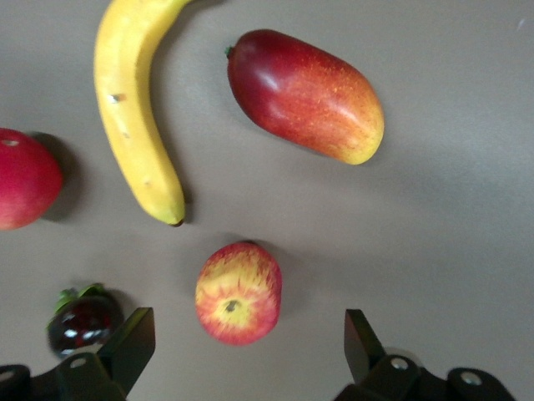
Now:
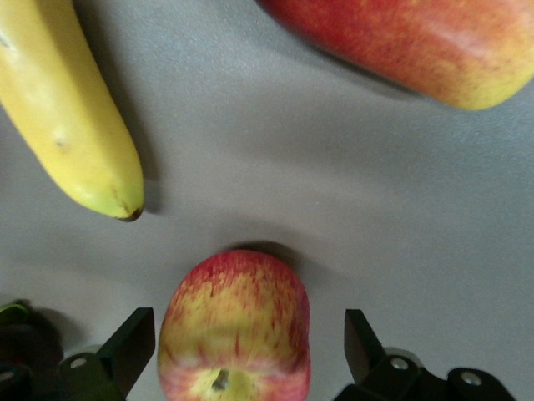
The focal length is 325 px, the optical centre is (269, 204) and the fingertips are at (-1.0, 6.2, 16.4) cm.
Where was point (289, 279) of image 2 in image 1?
[268, 257]
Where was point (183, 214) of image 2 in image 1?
[207, 223]
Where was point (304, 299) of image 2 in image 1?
[277, 269]
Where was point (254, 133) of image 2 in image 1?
[248, 176]
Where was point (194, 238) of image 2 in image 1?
[213, 238]
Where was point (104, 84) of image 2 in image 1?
[166, 150]
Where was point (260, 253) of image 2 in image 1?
[252, 244]
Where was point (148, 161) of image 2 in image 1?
[187, 192]
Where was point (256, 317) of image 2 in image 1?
[249, 270]
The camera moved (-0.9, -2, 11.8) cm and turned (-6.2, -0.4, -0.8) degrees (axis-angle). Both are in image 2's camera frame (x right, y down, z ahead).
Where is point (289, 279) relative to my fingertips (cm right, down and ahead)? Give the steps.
Match in image 1: (268, 257)
Lens distortion: small
With the camera's turn undone = (268, 257) rotated by (6.2, 0.4, 0.8) degrees = (270, 221)
Disparity in y = 221 - 279 = -58 px
Pixels from centre = 221 - 204 = 17 px
Depth = (focal length × move down - pixels from centre × move ahead) / disparity = (325 × (-2) - 17 × 11.8) / (-58) = (-650 - 200.6) / (-58) = -850.6 / (-58) = 14.7 cm
Right of the camera = (x - centre x) × depth / focal length = (289 - 269) × 14.7 / 325 = 0.9 cm
Down from the camera = (y - centre y) × depth / focal length = (279 - 204) × 14.7 / 325 = 3.4 cm
Offset = (right, down, depth) - fingertips = (0.9, 3.4, 14.7) - (-1.0, 6.2, 16.4) = (1.9, -2.8, -1.7) cm
Between the fingers? no
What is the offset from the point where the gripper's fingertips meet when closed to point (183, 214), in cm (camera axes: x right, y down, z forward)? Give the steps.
Match in image 1: (207, 223)
Lens distortion: small
With the camera's turn undone = (207, 223) rotated by (6.2, 0.4, 0.8) degrees = (209, 187)
Disparity in y = 187 - 214 = -27 px
Pixels from centre = 187 - 204 = -17 px
Depth = (focal length × move down - pixels from centre × move ahead) / disparity = (325 × (-2) - (-17) × 11.8) / (-27) = (-650 - (-200.6)) / (-27) = -449.4 / (-27) = 16.6 cm
Right of the camera = (x - centre x) × depth / focal length = (183 - 269) × 16.6 / 325 = -4.4 cm
Down from the camera = (y - centre y) × depth / focal length = (214 - 204) × 16.6 / 325 = 0.5 cm
Offset = (right, down, depth) - fingertips = (-4.4, 0.5, 16.6) - (-1.0, 6.2, 16.4) = (-3.4, -5.7, 0.2) cm
Between the fingers? no
